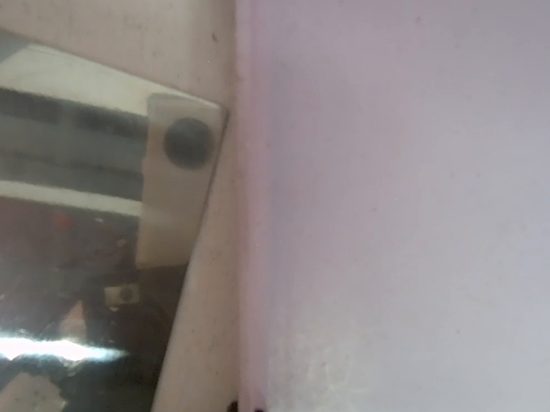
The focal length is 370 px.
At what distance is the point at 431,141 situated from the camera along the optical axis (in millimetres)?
91

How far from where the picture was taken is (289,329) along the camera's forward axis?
0.299ft

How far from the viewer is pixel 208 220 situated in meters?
0.09

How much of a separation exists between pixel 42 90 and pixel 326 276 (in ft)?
0.24

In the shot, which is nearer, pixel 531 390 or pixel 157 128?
pixel 157 128

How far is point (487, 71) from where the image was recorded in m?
0.09

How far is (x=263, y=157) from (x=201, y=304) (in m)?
0.04

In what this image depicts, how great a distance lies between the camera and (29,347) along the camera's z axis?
0.08 metres

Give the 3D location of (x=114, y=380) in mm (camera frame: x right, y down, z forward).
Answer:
(-40, 41, 86)

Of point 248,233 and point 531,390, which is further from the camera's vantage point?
point 531,390

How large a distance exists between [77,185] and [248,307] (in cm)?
4.7

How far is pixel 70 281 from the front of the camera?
3.16 inches

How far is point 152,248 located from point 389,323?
0.06 metres

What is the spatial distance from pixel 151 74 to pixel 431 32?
0.06 metres

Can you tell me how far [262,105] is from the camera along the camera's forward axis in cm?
8.2

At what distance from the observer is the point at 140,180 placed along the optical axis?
8.1cm

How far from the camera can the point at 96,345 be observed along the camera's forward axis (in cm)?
8.4

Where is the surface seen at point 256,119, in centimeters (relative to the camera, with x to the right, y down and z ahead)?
(-0.5, -1.7, 8.2)

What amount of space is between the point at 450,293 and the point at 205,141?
0.232ft

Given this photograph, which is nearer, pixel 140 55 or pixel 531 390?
pixel 140 55

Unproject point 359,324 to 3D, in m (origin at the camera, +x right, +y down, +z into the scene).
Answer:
(0.021, 0.029, 0.095)
